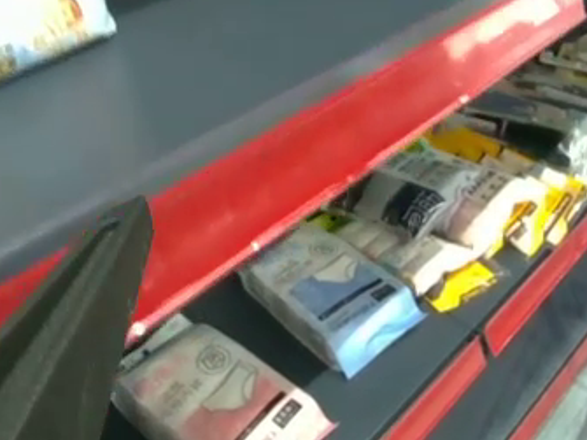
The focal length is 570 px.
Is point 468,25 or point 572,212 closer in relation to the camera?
point 468,25

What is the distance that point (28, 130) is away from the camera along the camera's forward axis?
24.9 centimetres

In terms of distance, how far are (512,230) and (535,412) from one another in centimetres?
43.2

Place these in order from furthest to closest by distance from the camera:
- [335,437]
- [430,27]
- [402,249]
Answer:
[402,249], [335,437], [430,27]

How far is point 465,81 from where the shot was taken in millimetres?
311

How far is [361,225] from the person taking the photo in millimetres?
734

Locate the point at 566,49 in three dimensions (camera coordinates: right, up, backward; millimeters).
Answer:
(509, 316, -1041)

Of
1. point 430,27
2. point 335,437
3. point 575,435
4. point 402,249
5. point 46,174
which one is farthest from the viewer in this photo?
point 575,435

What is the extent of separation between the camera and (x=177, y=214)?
217 mm

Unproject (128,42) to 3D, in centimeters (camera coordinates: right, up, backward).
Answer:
(-8.6, 9.3, -31.0)

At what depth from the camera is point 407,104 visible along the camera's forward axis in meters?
0.284

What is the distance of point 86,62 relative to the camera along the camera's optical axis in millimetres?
296

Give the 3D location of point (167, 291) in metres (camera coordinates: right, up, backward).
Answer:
(-0.047, -0.027, -0.219)

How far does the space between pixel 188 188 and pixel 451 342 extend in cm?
50.0

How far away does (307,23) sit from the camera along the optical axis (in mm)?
304

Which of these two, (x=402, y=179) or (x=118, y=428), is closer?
(x=118, y=428)

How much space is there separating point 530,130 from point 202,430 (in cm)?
63.2

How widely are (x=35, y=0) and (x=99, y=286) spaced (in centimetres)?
21.4

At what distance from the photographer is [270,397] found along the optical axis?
1.857ft

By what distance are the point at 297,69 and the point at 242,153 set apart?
0.188 ft

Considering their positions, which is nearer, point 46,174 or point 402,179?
point 46,174

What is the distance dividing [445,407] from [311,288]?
0.203 m

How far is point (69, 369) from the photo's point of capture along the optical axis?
3.50 inches
